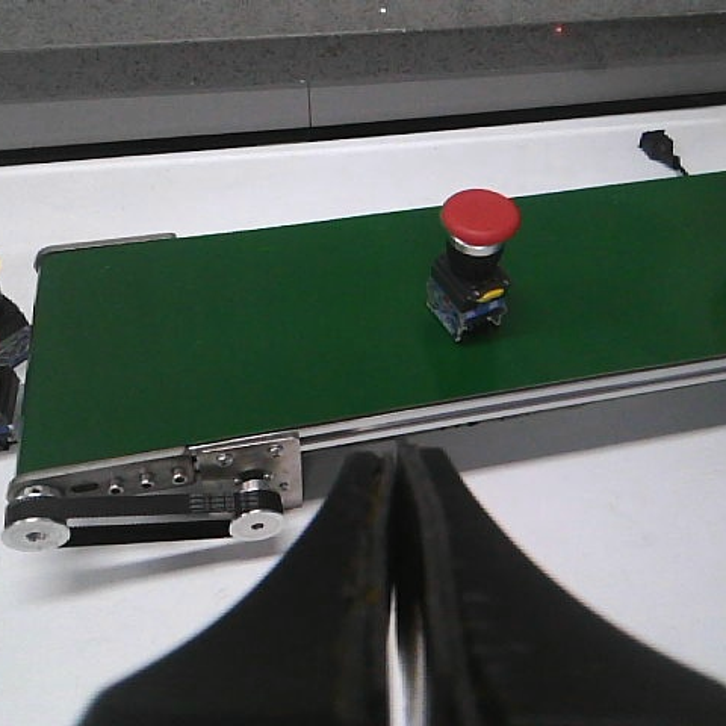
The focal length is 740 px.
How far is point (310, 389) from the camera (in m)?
0.377
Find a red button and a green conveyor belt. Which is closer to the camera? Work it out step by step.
Red button: pixel (483, 218), depth ≈ 35.1 cm
Green conveyor belt: pixel (217, 336), depth ≈ 39.8 cm
Comparison: 35.1 < 39.8
Closer to the camera: red button
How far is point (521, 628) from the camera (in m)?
0.069
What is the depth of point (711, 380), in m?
0.409
